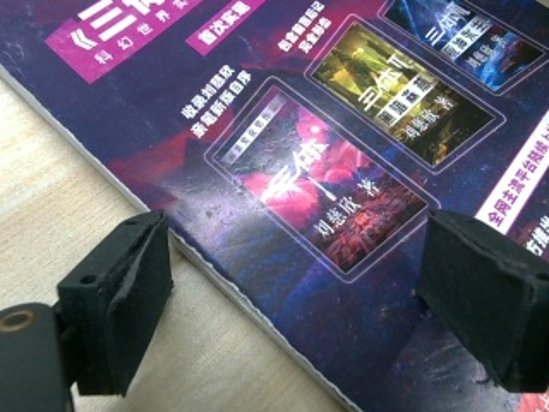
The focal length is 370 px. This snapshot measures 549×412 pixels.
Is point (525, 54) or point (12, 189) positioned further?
point (525, 54)

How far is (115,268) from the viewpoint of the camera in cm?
6.6

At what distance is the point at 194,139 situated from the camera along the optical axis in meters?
0.103

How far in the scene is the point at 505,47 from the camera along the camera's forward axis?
0.140m

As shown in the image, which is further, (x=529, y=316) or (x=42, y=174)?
(x=42, y=174)

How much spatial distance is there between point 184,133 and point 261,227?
0.114ft

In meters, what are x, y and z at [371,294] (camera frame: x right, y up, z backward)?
(0.024, -0.022, -0.091)

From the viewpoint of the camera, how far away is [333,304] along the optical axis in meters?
0.090

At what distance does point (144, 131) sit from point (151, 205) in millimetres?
22

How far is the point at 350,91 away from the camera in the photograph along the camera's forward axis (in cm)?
13.0

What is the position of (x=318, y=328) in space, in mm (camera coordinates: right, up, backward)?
(10, -29, -88)

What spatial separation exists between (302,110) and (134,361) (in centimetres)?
8.2

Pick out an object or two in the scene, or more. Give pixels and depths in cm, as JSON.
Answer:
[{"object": "cover", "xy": [350, 129], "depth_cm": 11.9}]

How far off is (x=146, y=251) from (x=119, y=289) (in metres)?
0.011

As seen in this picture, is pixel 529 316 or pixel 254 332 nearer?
pixel 529 316

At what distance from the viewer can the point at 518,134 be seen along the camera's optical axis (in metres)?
0.120

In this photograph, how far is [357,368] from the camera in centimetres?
8.8

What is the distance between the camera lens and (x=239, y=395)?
9.5 centimetres
